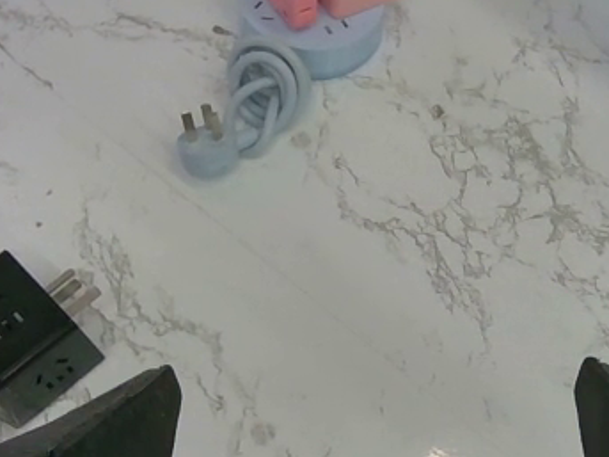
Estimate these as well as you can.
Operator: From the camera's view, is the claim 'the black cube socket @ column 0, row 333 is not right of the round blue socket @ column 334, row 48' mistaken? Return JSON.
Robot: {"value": "no"}
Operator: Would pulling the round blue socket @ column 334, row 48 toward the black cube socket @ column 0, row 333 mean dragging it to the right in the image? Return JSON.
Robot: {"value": "no"}
